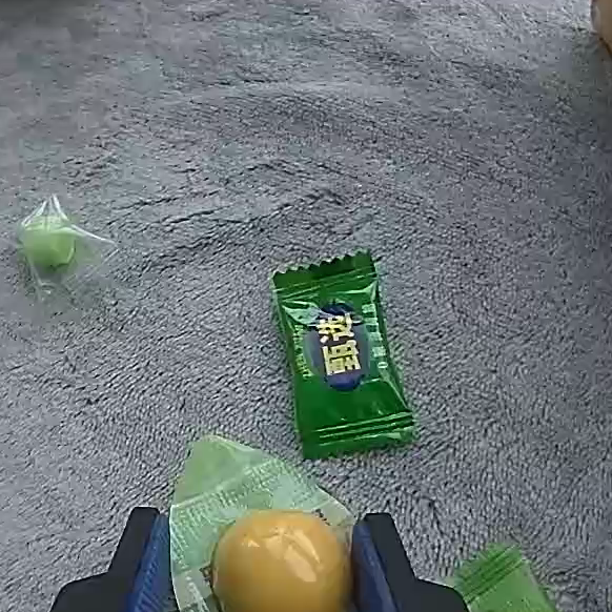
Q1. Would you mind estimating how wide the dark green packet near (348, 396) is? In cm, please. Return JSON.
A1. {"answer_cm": 2.2}

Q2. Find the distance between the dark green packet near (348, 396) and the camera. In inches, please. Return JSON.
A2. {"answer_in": 5.5}

